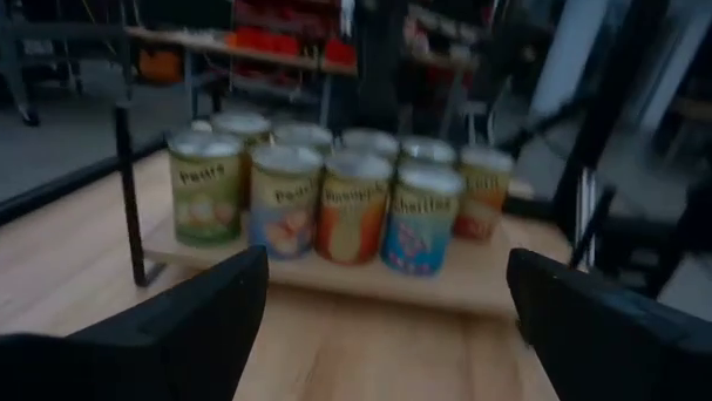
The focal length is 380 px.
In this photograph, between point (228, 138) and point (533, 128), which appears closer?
point (228, 138)

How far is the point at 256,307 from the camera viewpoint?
0.312 ft

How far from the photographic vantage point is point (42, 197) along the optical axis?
46.2cm

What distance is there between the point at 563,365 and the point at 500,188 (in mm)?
376

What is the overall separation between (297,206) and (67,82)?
4581 mm

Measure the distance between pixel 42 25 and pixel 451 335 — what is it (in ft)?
13.018

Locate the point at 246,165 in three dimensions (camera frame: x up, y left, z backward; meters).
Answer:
(0.034, 0.107, -0.377)

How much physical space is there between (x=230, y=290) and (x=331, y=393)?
253 millimetres

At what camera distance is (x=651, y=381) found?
62 millimetres

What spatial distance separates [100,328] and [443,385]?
315 millimetres

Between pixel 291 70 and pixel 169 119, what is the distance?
4.076ft

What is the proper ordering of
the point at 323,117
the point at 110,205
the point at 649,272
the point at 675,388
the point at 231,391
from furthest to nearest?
1. the point at 323,117
2. the point at 649,272
3. the point at 110,205
4. the point at 231,391
5. the point at 675,388

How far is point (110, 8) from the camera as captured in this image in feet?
11.409

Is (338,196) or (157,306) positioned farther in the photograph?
(338,196)

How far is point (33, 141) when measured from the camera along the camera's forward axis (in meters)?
2.668

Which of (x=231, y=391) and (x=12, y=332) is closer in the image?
(x=231, y=391)

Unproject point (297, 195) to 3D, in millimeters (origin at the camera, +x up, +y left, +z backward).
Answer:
(5, 52, -342)

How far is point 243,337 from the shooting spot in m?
0.088

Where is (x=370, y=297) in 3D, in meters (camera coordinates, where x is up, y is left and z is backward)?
(-0.104, -0.015, -0.407)

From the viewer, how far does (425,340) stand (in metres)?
0.363

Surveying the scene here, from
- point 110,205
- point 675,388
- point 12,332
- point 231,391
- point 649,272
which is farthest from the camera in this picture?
point 649,272

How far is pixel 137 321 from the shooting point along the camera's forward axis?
6.3 centimetres

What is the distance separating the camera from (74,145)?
2712mm
